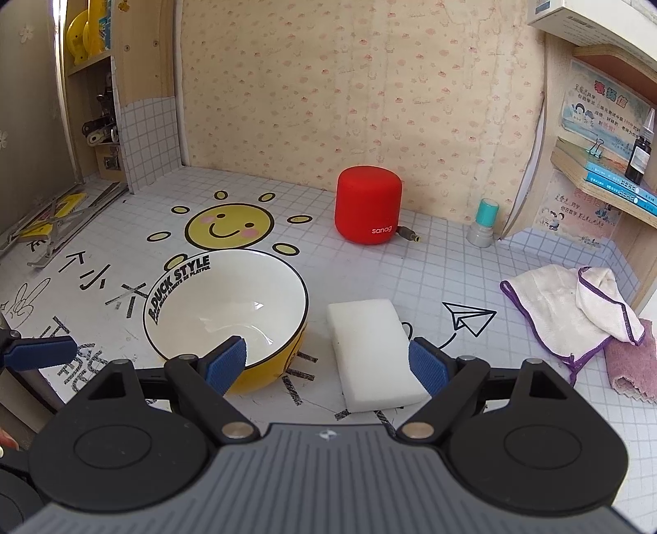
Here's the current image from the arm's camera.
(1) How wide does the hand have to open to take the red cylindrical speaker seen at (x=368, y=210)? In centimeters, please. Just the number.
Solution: 7.5
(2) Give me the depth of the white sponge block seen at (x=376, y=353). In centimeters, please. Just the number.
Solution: 22.6
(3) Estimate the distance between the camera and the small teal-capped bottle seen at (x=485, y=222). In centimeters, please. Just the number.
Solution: 37.3
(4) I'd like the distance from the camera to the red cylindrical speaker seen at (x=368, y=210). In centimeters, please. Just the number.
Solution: 33.8
